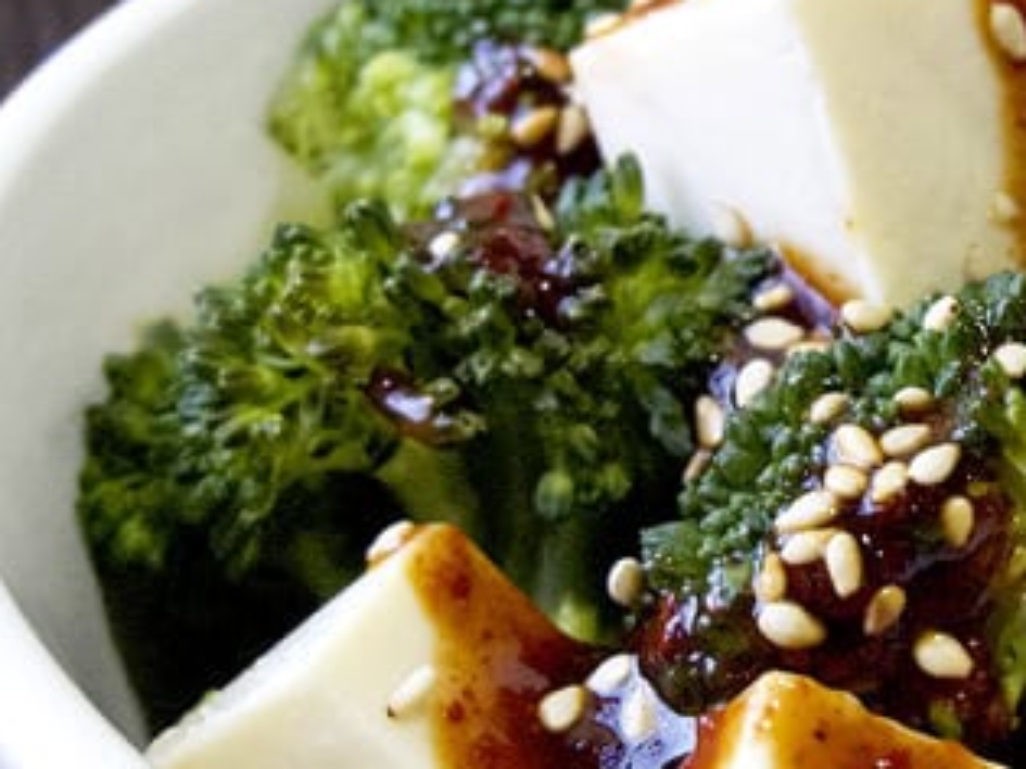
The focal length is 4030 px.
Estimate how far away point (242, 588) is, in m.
0.253
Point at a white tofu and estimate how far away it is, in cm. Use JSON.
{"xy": [887, 96], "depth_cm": 25.1}
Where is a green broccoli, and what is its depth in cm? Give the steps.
Pixel: (399, 412)
Edges: (92, 549), (763, 262)
Size in pixels = sqrt((763 - 92)^2 + (549 - 262)^2) = 730 px
Real size ≈ 4.6 cm
Depth = focal length * real size / size in pixels = 4030 * 4.6 / 730 = 25.4 cm
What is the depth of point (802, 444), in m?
0.235
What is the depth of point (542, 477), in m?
0.249
